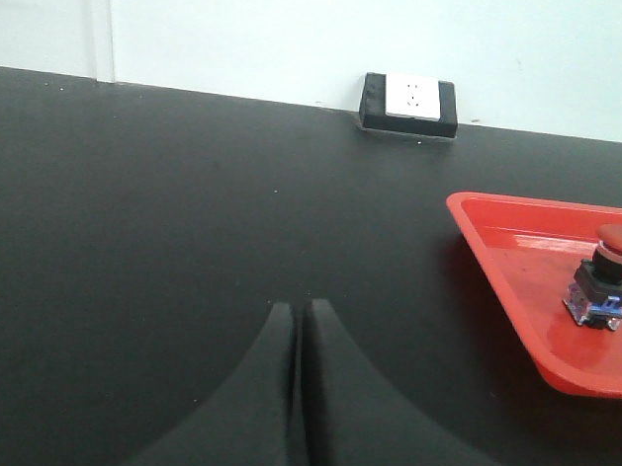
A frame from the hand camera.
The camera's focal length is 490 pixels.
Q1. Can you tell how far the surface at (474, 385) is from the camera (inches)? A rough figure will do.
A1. Roughly 13 in.

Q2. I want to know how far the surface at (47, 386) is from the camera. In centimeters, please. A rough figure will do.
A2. The depth is 28 cm.

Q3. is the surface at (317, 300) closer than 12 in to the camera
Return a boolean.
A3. False

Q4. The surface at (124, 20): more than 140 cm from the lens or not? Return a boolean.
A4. False

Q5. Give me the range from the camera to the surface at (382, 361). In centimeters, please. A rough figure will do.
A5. Maybe 33 cm.

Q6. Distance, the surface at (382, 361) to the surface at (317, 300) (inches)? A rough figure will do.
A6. ~3 in

